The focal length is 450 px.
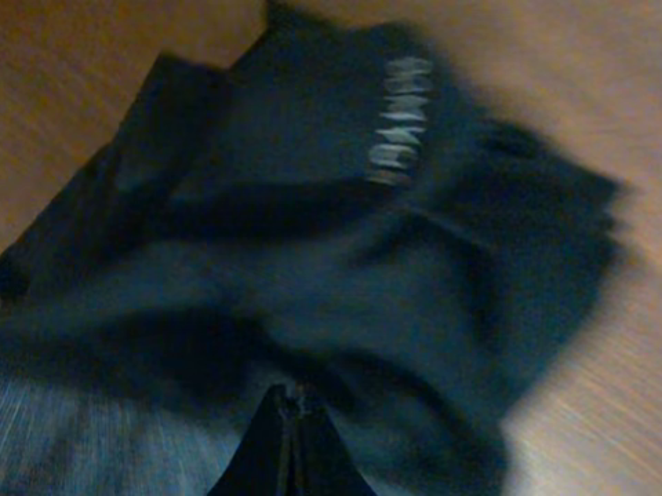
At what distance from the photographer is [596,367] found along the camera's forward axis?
268mm

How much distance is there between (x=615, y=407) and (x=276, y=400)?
0.868ft

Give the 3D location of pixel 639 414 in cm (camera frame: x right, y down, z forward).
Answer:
(17.9, 9.7, 27.3)

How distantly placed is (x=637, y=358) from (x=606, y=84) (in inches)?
6.17

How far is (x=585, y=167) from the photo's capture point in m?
0.258

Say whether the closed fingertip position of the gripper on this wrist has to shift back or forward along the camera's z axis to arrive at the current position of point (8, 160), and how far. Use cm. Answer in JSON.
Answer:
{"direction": "forward", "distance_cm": 13.1}

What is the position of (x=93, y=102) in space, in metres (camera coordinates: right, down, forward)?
(-0.127, -0.078, 0.228)

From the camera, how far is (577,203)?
0.834ft

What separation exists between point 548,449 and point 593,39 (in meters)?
0.233

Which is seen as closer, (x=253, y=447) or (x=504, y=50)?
(x=253, y=447)

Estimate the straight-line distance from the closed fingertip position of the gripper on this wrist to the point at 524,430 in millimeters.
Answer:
221

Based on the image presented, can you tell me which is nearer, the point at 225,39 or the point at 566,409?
the point at 225,39

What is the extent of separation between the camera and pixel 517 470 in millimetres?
267

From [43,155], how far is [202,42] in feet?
0.342

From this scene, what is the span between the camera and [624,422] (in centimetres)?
27.2

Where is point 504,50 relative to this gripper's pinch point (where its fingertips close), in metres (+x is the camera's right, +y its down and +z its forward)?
(0.102, -0.141, 0.154)

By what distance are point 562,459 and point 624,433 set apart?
0.039m

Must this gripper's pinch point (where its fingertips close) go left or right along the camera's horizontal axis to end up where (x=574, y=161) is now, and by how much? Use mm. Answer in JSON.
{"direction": "right", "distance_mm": 142}

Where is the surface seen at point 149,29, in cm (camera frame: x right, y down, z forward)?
(-9.6, -11.6, 22.9)

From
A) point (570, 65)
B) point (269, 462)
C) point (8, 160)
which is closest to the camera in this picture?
point (269, 462)

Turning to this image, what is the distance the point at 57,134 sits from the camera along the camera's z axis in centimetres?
22.8

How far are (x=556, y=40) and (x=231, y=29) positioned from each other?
0.176 meters

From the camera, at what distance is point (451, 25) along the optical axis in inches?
9.66

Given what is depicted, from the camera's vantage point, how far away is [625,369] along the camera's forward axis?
27.0cm

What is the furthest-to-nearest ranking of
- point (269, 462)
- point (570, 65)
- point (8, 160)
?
point (570, 65), point (8, 160), point (269, 462)

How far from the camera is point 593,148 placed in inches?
10.16

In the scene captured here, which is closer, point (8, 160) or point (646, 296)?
point (8, 160)
